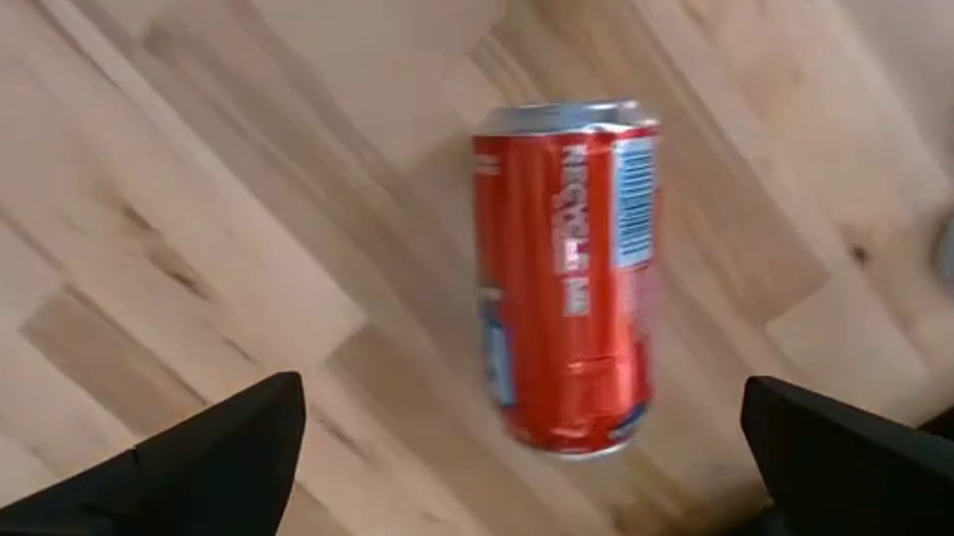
**Question:** Are my fingertips within 50 mm of the can near column 568, row 192? Yes or no?
**Answer:** no

